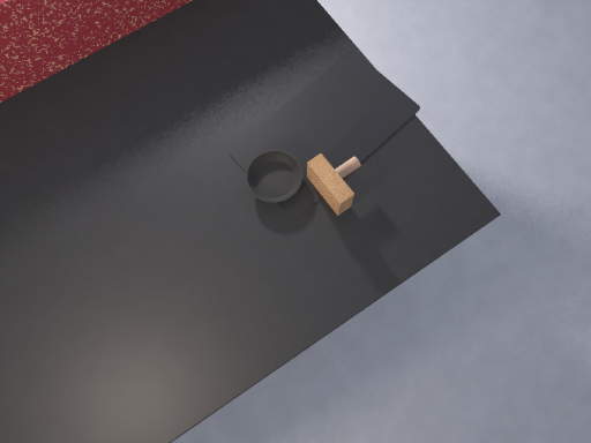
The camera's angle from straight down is 17 deg.
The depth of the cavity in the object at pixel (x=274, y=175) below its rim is 18 mm.
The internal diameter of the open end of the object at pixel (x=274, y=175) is 103 mm.
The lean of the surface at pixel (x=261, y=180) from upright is 89 deg.
